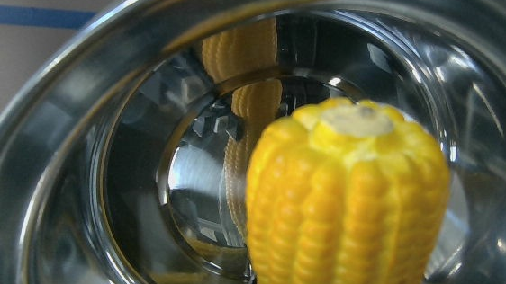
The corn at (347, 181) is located 80 mm from the end effector's fingertips.
